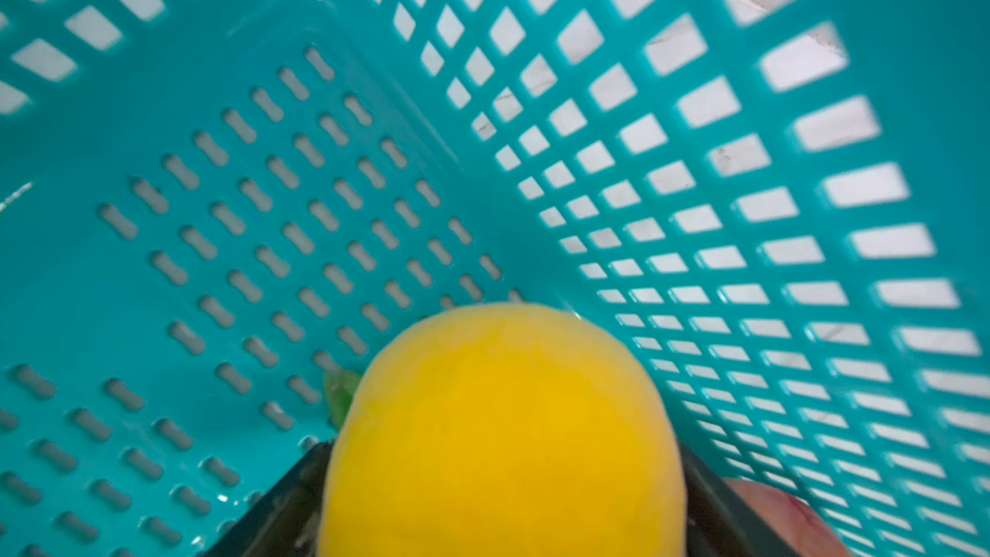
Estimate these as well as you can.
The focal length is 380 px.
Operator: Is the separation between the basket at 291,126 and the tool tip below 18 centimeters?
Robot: yes
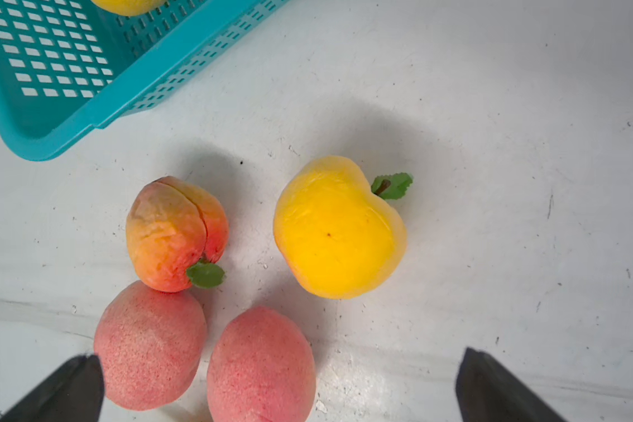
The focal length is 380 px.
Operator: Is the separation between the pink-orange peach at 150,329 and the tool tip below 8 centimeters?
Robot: no
